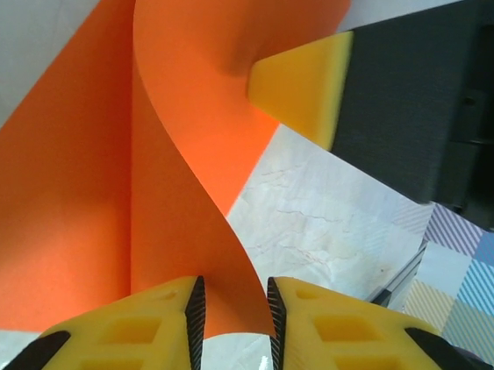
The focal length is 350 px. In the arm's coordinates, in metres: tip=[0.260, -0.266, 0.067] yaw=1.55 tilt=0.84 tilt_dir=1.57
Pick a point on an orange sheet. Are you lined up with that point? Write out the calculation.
Orange sheet: pixel (102, 191)
Spot straight below the gripper: (235, 294)
Error right in the image: about -0.009 m
Error up in the image: about 0.017 m
Image right, in the arm's axes = (cos(yaw), sin(yaw)) = (cos(1.55), sin(1.55)) = (0.021, 1.000)
Image up, in the arm's axes = (-sin(yaw), cos(yaw)) = (-1.000, 0.021)
Move = error right * image right + error up * image up = -0.009 * (0.021, 1.000) + 0.017 * (-1.000, 0.021) = (-0.017, -0.009) m
New position = tip + move = (0.260, -0.266) + (-0.017, -0.009) = (0.243, -0.275) m
Length of the move = sqrt((-0.017)^2 + (-0.009)^2) = 0.019 m
Lined up (within 0.02 m)? 0.019 < 0.02, so yes
